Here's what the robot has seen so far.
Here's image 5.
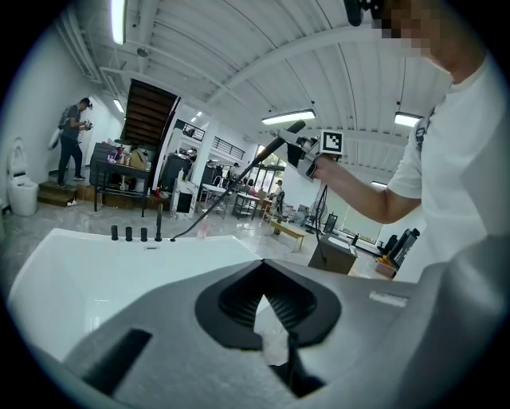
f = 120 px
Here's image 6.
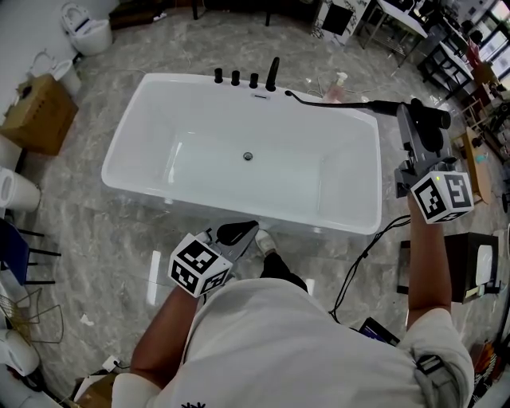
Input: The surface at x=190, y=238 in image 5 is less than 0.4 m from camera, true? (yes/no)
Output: No.
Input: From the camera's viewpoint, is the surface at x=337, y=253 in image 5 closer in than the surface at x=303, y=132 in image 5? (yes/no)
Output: Yes.
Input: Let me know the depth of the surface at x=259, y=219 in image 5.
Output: 4.55 m.
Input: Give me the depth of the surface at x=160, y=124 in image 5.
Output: 2.61 m.
